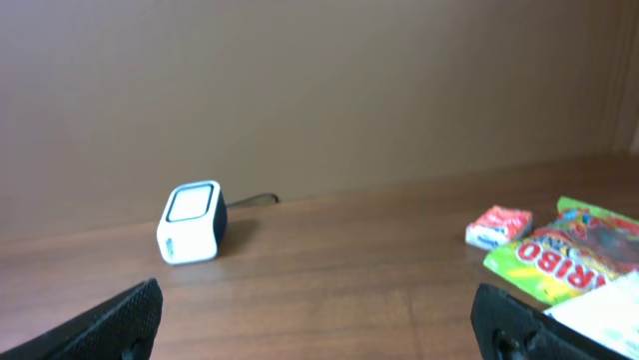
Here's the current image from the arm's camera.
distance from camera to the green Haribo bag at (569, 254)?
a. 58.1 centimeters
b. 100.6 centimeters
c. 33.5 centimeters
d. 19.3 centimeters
c
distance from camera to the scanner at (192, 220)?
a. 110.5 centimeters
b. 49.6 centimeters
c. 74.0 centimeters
b
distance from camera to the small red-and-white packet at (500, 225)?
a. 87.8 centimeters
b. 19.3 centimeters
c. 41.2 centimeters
c
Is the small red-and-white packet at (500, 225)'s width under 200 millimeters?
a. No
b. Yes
b
